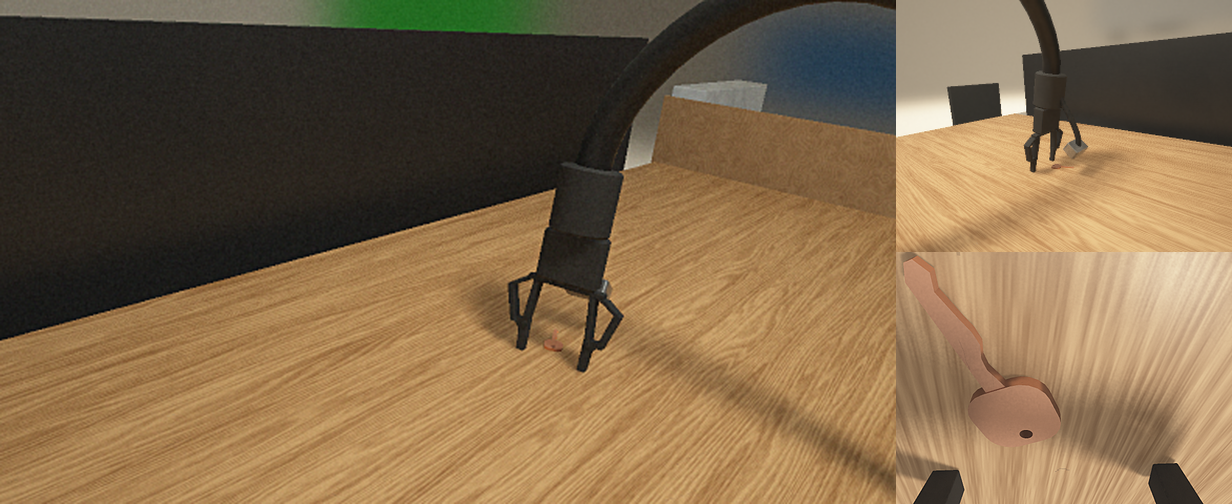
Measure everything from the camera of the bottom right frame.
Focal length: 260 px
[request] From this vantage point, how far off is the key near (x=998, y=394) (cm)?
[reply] 6.6 cm, roughly.
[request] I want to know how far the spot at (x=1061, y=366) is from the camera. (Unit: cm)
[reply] About 6.6 cm from the camera.
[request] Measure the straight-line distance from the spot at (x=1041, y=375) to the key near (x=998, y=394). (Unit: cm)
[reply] Roughly 1.2 cm in a straight line.
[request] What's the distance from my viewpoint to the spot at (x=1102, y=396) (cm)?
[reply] Maybe 7.3 cm.
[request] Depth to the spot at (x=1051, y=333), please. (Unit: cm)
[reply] The spot at (x=1051, y=333) sits about 6.0 cm away.
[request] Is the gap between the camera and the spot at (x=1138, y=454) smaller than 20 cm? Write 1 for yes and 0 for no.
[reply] 1
